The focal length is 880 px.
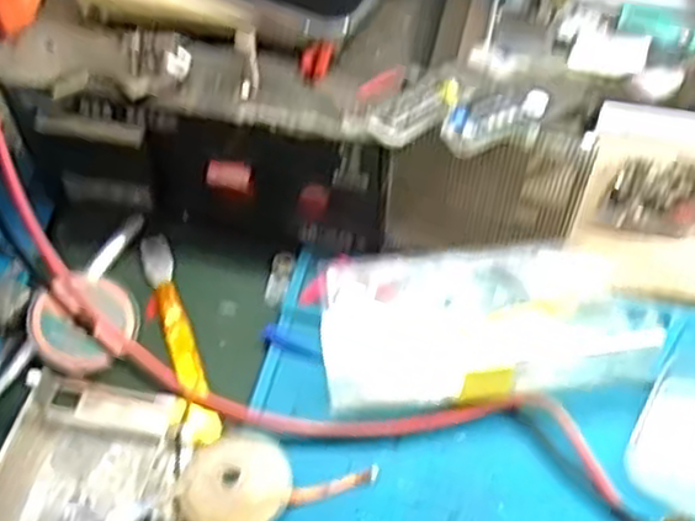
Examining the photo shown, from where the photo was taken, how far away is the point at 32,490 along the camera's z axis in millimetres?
350

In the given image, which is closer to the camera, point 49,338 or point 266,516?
point 266,516

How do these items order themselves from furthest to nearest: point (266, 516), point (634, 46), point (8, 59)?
point (634, 46)
point (8, 59)
point (266, 516)

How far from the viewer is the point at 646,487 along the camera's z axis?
34.2cm

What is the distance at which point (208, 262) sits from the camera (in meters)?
0.41

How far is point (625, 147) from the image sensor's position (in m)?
0.44

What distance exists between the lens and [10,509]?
346 millimetres

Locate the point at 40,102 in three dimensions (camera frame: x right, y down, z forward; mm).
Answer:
(-128, -65, 373)

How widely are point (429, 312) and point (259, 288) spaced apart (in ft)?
0.29

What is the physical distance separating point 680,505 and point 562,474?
0.05 m

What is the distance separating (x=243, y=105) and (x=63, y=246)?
0.14 m

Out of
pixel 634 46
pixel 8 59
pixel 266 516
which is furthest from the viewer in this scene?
pixel 634 46

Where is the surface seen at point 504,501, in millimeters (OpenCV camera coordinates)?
(62, 95, 342)

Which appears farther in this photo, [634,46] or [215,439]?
[634,46]

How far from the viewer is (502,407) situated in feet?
1.17

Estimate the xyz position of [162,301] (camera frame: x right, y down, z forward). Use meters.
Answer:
(-0.084, 0.019, 0.402)

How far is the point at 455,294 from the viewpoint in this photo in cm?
35.9

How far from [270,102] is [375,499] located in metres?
0.16

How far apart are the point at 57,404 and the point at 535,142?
8.81 inches

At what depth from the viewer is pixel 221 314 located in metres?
0.40

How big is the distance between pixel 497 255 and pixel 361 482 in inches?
4.28

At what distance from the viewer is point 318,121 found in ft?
1.14
